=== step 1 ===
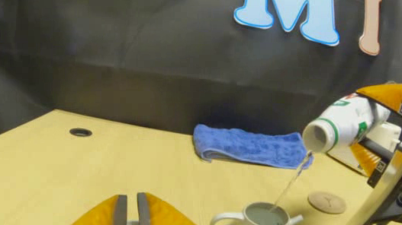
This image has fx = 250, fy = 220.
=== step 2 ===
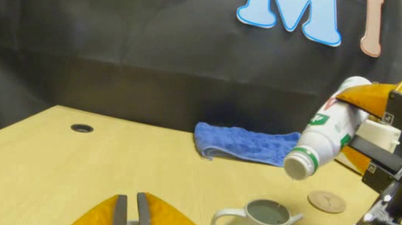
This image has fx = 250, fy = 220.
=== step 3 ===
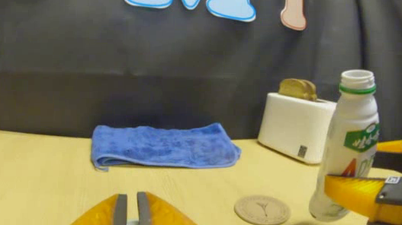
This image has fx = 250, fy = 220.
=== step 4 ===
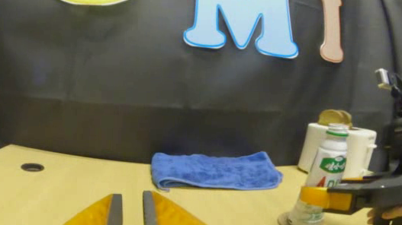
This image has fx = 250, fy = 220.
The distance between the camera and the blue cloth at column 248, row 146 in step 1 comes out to 642 millimetres.
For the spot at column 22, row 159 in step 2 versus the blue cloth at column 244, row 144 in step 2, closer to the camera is the spot at column 22, row 159 in step 2.
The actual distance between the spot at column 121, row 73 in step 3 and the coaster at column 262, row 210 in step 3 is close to 456 millimetres.
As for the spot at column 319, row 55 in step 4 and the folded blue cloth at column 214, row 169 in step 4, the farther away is the spot at column 319, row 55 in step 4.
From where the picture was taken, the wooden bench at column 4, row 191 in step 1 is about 228 millimetres away.
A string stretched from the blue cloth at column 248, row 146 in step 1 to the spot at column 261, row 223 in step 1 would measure 386 millimetres.
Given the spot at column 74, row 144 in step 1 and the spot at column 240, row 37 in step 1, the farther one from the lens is the spot at column 240, row 37 in step 1.
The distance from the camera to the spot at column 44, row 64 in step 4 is 540 millimetres.
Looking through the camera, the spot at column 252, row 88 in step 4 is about 720 millimetres away.
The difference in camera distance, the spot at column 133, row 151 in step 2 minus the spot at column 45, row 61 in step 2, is -84 millimetres.
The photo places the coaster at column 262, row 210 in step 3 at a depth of 357 millimetres.
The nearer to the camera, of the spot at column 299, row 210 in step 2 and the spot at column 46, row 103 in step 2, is the spot at column 299, row 210 in step 2.
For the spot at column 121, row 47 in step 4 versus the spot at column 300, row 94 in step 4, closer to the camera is the spot at column 121, row 47 in step 4.
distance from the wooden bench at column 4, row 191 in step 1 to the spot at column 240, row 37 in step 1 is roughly 692 millimetres
